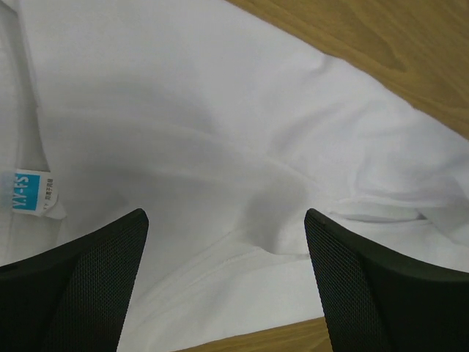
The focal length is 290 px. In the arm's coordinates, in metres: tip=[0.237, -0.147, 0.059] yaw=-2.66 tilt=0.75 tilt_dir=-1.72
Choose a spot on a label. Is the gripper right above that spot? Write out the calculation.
Label: at (34, 190)
Spot straight below the gripper: (192, 190)
Error right in the picture ≈ -0.085 m
Error up in the picture ≈ 0.015 m
Picture right, in the arm's axes = (cos(yaw), sin(yaw)) = (cos(-2.66), sin(-2.66)) = (-0.886, -0.463)
Picture up, in the arm's axes = (-sin(yaw), cos(yaw)) = (0.463, -0.886)
Move = error right × picture right + error up × picture up = -0.085 × (-0.886, -0.463) + 0.015 × (0.463, -0.886) = (0.082, 0.026) m
Goal = tip + move = (0.237, -0.147) + (0.082, 0.026) = (0.319, -0.121) m
Length of the move = √(0.082² + 0.026²) = 0.086 m
Lined up (within 0.02 m)? 0.086 ≥ 0.02, so no
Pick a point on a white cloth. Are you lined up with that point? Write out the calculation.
White cloth: at (186, 111)
Spot straight below the gripper: (192, 190)
Error right in the picture ≈ -0.001 m
Error up in the picture ≈ 0.050 m
Picture right, in the arm's axes = (cos(yaw), sin(yaw)) = (cos(-2.66), sin(-2.66)) = (-0.886, -0.463)
Picture up, in the arm's axes = (-sin(yaw), cos(yaw)) = (0.463, -0.886)
Move = error right × picture right + error up × picture up = -0.001 × (-0.886, -0.463) + 0.050 × (0.463, -0.886) = (0.024, -0.044) m
Goal = tip + move = (0.237, -0.147) + (0.024, -0.044) = (0.261, -0.191) m
Length of the move = √(0.024² + (-0.044)²) = 0.050 m
Lined up (within 0.02 m)? 0.050 ≥ 0.02, so no
